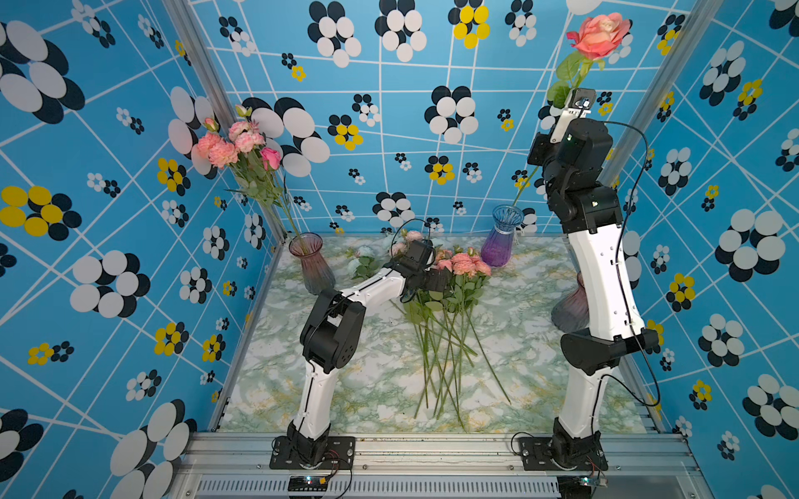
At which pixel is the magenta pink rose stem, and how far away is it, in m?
(270, 157), 0.798 m
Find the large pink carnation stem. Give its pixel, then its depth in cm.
(217, 151), 74.5 cm
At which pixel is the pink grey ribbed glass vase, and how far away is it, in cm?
(319, 280), 99.2 cm
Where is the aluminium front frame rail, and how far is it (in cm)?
(229, 466), 74.6 cm
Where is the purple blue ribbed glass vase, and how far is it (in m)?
(498, 240), 1.035 m
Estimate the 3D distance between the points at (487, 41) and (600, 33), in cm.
37.8
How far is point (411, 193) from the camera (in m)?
1.119
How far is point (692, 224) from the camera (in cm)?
75.0
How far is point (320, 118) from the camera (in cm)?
91.1
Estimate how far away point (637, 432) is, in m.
0.789
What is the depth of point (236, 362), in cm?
95.5
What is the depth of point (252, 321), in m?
1.043
